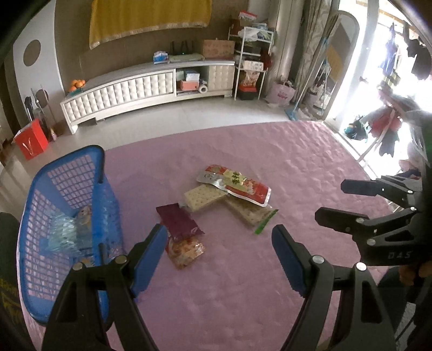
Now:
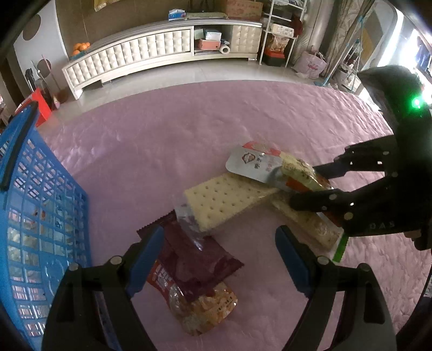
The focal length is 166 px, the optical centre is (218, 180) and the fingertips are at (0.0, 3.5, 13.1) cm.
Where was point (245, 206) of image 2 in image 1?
[212, 200]
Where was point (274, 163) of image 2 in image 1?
[219, 177]
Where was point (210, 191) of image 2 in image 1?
[196, 193]
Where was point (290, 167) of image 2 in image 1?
[225, 178]
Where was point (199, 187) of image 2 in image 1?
[191, 191]
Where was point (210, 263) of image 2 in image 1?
[191, 228]
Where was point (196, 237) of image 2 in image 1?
[190, 214]
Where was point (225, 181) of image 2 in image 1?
[203, 188]
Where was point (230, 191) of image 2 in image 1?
[205, 193]
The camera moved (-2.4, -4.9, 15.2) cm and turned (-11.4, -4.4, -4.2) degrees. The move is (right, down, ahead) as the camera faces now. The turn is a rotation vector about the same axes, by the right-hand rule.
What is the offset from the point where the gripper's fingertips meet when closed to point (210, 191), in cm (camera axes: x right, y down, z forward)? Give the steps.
Match in image 1: (196, 193)
Lens distortion: small
Without the rotation = (196, 193) rotated by (11.4, 4.4, 4.2) degrees = (209, 159)
Shift in y = 159 − 191 = -32 px
Pixels from centre = 159 − 180 = -21 px
Depth = (focal length × move down − pixels from centre × move ahead) / shift = (166 × (-4.9) − (-21) × 15.2) / (-32) = (-813.4 − (-319.2)) / (-32) = -494.2 / (-32) = 15.4 cm
Right of the camera = (x − centre x) × depth / focal length = (210 − 218) × 15.4 / 166 = -0.7 cm
Down from the camera = (y − centre y) × depth / focal length = (191 − 180) × 15.4 / 166 = 1.0 cm
Offset = (right, down, depth) − fingertips = (-0.7, 1.0, 15.4) − (0.0, 3.5, 13.1) = (-0.7, -2.5, 2.3) cm
Would closing now pinch that exact spot? no
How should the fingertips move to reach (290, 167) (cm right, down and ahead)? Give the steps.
Match in image 1: (225, 178)
Lens distortion: too large to triangulate
Depth by eye ≈ 13.5 cm
Right of the camera ≈ 6.4 cm
Down from the camera ≈ -1.1 cm
Offset = (right, down, depth) − fingertips = (6.4, -1.1, 13.5) − (0.0, 3.5, 13.1) = (6.4, -4.6, 0.4) cm
Would closing now pinch that exact spot? no
